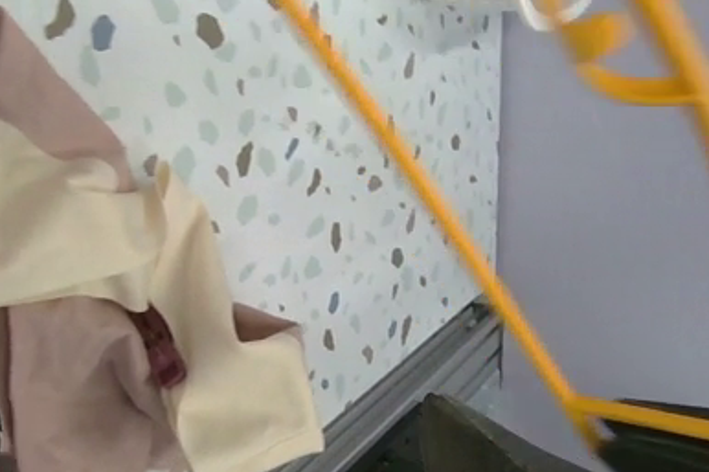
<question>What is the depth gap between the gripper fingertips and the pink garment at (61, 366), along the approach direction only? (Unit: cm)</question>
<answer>~9.2 centimeters</answer>
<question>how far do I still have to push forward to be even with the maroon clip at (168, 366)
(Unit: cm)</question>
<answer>~10.1 centimeters</answer>
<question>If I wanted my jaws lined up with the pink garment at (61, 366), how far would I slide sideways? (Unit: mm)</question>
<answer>69 millimeters left</answer>
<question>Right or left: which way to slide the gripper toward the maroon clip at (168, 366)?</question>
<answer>left</answer>
